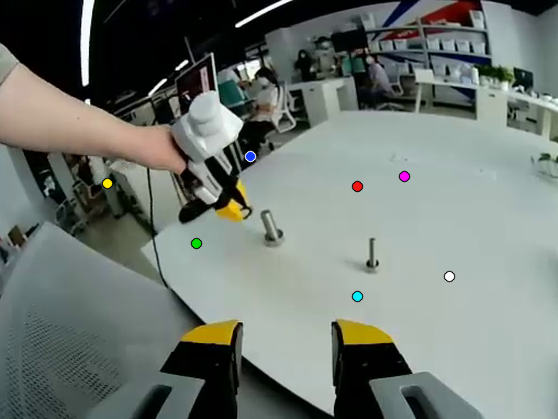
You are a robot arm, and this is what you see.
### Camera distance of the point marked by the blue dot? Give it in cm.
268.9 centimeters

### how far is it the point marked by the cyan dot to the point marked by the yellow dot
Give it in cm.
351.7 centimeters

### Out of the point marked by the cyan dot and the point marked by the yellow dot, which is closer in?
the point marked by the cyan dot

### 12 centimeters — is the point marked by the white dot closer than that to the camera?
nope

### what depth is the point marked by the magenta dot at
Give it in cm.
48.8 centimeters

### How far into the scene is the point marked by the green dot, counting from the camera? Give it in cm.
49.3 centimeters

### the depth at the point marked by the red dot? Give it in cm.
50.6 centimeters

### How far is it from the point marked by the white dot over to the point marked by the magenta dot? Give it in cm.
29.6 centimeters

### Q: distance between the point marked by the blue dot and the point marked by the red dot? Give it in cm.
231.2 centimeters

